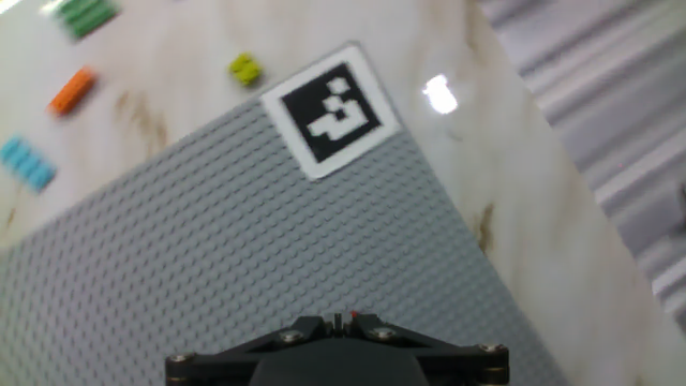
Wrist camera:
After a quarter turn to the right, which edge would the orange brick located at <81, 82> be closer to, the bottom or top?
top
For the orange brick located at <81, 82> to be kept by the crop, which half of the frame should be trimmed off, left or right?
right
